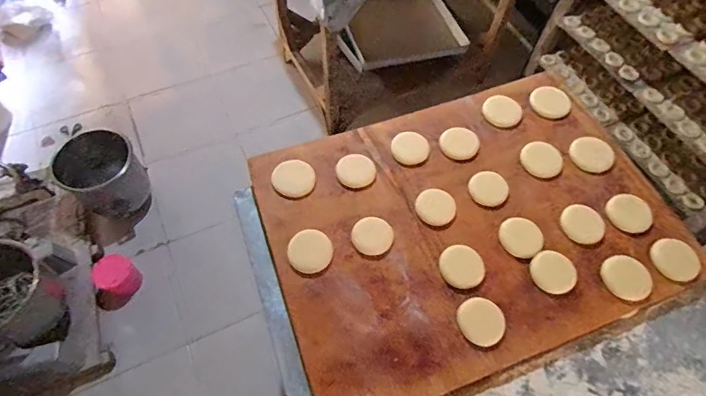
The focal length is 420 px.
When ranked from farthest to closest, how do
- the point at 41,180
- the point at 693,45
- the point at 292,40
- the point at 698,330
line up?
the point at 292,40 > the point at 41,180 > the point at 693,45 > the point at 698,330

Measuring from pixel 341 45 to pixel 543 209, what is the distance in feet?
4.540

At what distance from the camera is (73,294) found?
1.452m

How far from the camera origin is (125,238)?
1661mm

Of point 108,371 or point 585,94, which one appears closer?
point 108,371

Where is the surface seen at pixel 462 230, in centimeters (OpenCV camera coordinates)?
(16.9, 5.0, 64.6)

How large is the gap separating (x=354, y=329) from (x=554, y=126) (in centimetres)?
49.7

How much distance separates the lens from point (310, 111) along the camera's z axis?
6.419ft

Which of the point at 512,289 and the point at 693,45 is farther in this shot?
the point at 693,45

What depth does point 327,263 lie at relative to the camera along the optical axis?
2.021 ft

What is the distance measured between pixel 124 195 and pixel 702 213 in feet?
6.922

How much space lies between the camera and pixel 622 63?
1527mm

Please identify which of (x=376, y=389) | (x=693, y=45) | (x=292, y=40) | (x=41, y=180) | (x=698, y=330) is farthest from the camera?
(x=292, y=40)

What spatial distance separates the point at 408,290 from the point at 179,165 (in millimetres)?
1424

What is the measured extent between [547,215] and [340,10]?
1.002 metres

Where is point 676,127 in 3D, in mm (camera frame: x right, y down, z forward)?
(1101, -240, 1429)

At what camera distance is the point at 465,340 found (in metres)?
0.570

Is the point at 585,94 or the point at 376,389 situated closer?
the point at 376,389

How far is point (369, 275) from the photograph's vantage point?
605 mm

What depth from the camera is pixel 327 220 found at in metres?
0.653

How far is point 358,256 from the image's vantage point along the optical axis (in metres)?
0.618

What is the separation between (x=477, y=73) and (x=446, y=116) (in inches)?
51.81

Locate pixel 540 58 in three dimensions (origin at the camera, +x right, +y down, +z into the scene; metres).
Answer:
(0.838, -0.623, 1.879)
